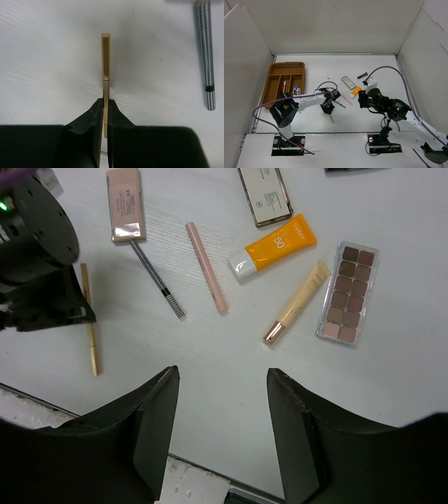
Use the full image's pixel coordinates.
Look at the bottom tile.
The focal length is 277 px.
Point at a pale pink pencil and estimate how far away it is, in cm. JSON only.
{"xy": [206, 267], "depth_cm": 36.2}
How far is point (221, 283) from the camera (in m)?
0.368
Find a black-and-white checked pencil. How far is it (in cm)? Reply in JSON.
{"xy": [157, 280], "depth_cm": 36.5}
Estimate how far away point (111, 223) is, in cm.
37.5
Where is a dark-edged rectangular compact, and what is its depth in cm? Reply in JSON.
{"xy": [264, 195], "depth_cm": 36.3}
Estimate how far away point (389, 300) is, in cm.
35.4
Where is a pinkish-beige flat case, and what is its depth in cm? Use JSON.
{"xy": [126, 205], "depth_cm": 37.5}
